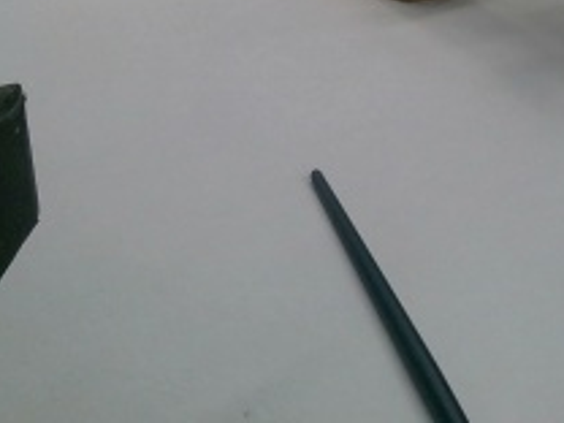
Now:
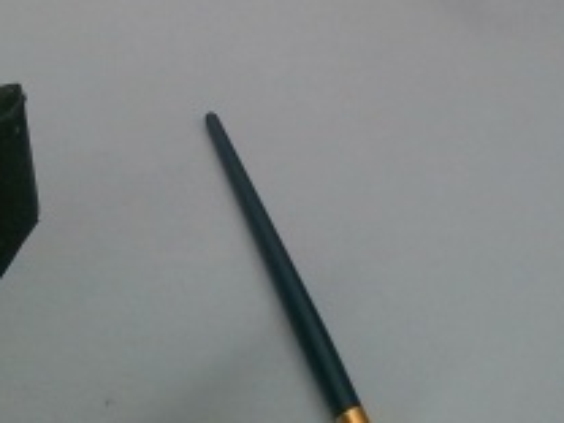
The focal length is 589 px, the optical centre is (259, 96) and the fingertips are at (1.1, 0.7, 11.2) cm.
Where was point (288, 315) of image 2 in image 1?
[389, 331]
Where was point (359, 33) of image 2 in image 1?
[438, 109]
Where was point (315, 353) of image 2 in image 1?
[414, 360]
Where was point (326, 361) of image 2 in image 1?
[426, 367]
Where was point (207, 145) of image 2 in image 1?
[309, 197]
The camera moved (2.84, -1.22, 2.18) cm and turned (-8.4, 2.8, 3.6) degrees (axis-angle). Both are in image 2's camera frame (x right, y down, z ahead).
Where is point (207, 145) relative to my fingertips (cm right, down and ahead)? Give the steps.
Same point in image 1: (309, 197)
Lens distortion: small
Corrected for the turn = (309, 197) rotated by (8.4, -2.8, -3.6) degrees = (283, 107)
Shift in x = 283 - 207 = 76 px
Pixels from centre = 283 - 259 = 24 px
Depth = (focal length · move right - pixels from centre · move ahead) / shift = (589 · 2.84 - 24 · 2.18) / 76 = (1672.76 - 52.32) / 76 = 1620.44 / 76 = 21.3 cm
Right of the camera = (x - centre x) · depth / focal length = (207 - 259) · 21.3 / 589 = -1.9 cm
Down from the camera = (y - centre y) · depth / focal length = (145 - 96) · 21.3 / 589 = 1.8 cm
From the fingertips = (right, down, depth) - fingertips = (-1.9, 1.8, 21.3) - (1.1, 0.7, 11.2) = (-3.0, 1.1, 10.1) cm
Between the fingers? no
